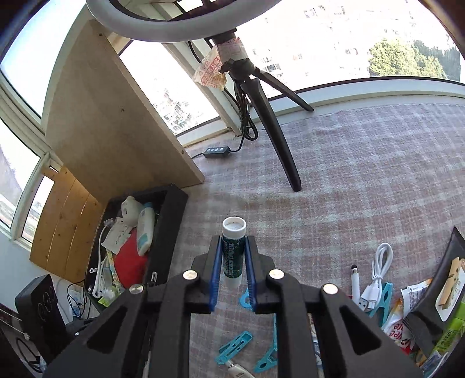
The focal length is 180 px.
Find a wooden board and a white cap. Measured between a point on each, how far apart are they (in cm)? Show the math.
Wooden board: pixel (104, 129), depth ≈ 29.1 cm
White cap: pixel (234, 226), depth ≈ 11.1 cm
Offset in the image plane ≈ 31.9 cm
Depth offset = 29.1 - 11.1 = 18.0 cm
Total distance = sqrt(offset in the image plane^2 + depth offset^2) = sqrt(31.9^2 + 18.0^2) = 36.6 cm
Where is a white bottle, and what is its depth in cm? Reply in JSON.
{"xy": [146, 223], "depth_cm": 29.6}
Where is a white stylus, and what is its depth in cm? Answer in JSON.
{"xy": [356, 284], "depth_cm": 14.0}
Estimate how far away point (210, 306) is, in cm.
6.1
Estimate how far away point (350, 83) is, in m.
0.26
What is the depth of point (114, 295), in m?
0.27
